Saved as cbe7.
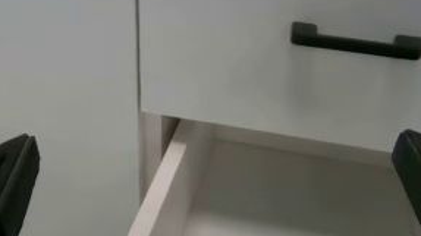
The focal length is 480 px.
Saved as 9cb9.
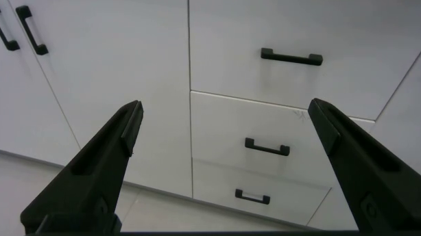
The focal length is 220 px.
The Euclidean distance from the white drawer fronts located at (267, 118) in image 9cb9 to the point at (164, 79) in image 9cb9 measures 0.227 metres.
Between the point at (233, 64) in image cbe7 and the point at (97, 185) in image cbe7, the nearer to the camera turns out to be the point at (233, 64) in image cbe7.
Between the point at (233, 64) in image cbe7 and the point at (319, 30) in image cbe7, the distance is 0.075 metres.
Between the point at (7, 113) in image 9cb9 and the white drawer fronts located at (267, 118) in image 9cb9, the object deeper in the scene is the point at (7, 113) in image 9cb9.
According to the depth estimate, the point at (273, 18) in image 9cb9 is 0.356 metres from the camera.
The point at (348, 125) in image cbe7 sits 0.439 metres from the camera.
